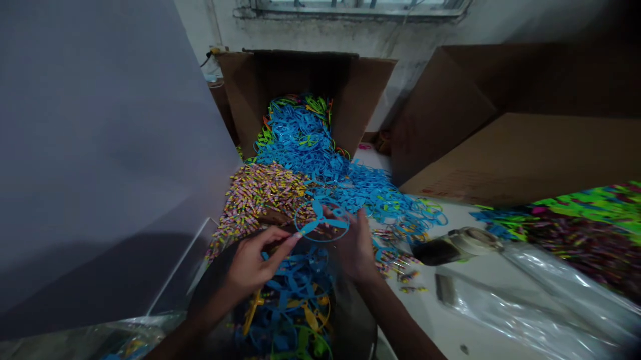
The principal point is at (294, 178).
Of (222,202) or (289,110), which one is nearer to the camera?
(222,202)

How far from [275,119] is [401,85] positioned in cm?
71.2

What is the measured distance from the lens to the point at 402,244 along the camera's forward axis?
1.599 feet

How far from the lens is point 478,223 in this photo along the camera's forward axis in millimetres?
591

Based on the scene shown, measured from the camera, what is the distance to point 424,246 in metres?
0.44

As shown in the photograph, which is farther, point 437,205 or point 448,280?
point 437,205

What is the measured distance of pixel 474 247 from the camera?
0.33m

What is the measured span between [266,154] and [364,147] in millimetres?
681

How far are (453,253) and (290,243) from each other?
0.44 meters

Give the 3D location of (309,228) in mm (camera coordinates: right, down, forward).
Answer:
(26, 113, 268)

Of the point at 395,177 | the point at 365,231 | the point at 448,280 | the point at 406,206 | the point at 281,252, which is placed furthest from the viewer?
the point at 395,177

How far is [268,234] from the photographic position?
9.61 inches

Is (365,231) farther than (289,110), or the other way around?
(289,110)

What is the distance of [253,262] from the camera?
212 millimetres

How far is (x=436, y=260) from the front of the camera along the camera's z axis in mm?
422

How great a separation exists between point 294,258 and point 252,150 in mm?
611

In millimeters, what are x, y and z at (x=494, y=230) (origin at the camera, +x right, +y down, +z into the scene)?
(717, 244, 563)

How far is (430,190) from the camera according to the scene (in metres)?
0.61

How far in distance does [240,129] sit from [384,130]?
884mm

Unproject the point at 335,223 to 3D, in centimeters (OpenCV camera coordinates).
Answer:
(7.2, 10.3, 27.5)

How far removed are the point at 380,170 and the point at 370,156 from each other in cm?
19.6

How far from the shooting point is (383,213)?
0.57 metres

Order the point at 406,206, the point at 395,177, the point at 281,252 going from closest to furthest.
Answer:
the point at 281,252
the point at 406,206
the point at 395,177
